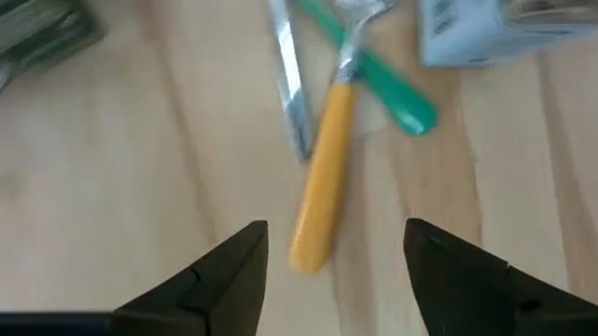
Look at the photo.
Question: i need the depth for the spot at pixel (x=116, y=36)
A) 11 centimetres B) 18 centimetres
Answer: B)

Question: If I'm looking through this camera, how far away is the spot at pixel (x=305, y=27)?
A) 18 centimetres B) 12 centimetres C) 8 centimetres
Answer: A)

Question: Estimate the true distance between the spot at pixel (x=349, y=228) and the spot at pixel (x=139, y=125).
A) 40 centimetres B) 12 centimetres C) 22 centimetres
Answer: B)

